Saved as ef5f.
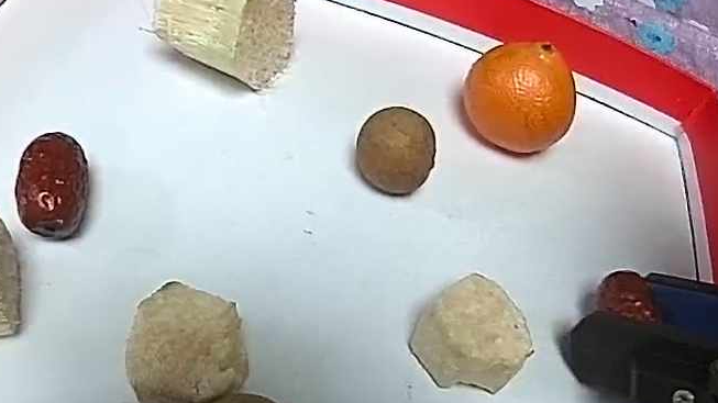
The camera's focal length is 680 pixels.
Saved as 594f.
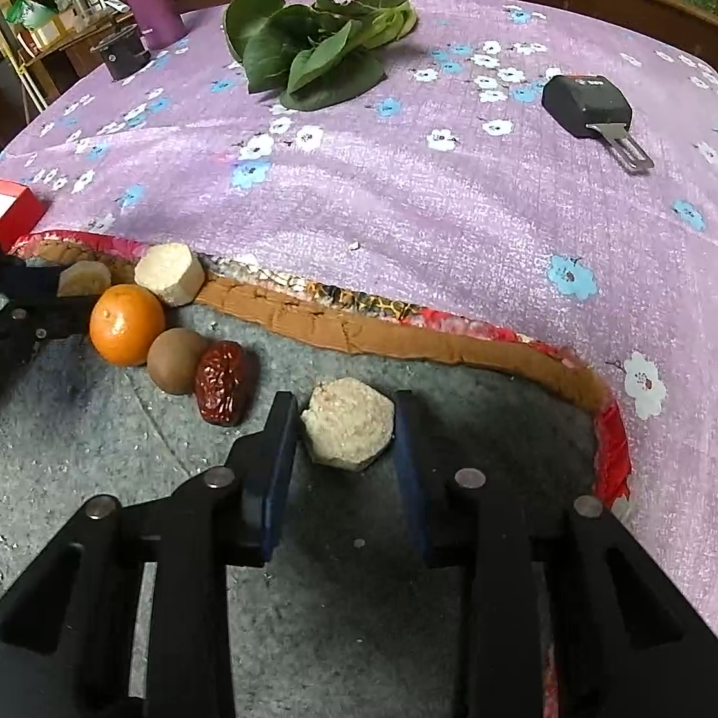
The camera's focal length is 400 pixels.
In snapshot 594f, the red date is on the left.
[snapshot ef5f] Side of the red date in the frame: left.
